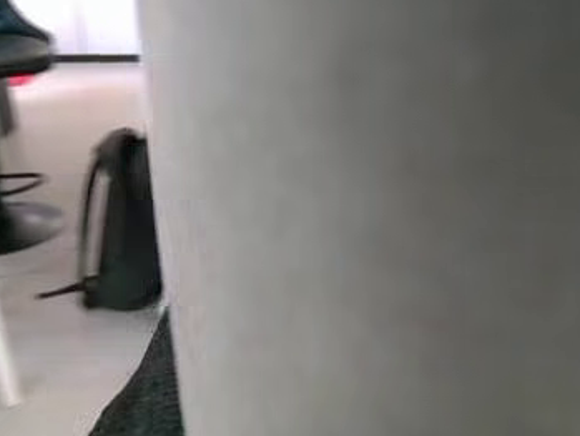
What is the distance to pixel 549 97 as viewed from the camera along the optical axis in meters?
0.044

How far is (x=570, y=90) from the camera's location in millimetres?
43

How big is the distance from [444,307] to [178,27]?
30 millimetres

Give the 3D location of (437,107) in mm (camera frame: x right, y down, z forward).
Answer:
(10, -8, 45)

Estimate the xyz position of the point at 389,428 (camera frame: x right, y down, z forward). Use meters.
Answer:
(0.008, 0.017, 0.055)

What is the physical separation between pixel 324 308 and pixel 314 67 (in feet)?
0.062

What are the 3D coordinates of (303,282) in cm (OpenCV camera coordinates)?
(0.1, 0.5, 5.3)

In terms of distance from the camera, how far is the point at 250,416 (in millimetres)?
60

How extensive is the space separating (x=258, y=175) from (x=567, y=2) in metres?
0.025

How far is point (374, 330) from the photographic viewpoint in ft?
0.172

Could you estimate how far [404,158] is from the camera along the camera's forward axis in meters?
0.047

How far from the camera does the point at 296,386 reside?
0.057m

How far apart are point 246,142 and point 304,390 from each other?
0.021 m

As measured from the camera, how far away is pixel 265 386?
0.191 feet

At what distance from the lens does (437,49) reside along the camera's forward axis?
0.145 ft

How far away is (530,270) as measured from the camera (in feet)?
0.158
